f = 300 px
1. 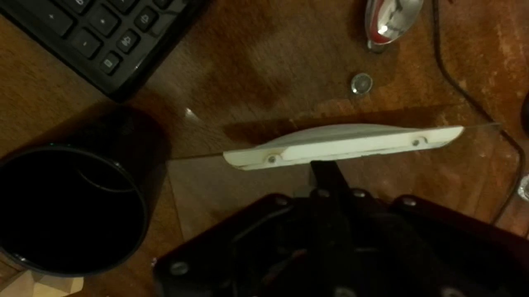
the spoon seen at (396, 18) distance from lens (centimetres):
23.2
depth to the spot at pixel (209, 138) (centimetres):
25.8
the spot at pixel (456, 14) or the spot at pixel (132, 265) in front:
spot at pixel (456, 14)
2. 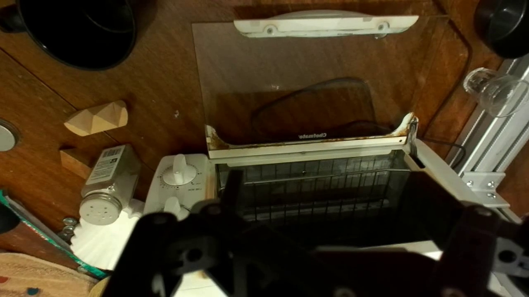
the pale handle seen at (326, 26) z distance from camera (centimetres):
31.3
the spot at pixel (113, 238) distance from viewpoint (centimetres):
49.4
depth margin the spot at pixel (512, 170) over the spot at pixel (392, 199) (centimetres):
8.1
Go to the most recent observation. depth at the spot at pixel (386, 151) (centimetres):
42.7
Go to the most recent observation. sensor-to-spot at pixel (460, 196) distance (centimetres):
33.6
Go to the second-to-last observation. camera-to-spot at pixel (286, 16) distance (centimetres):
23.1
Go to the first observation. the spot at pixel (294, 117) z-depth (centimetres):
26.3
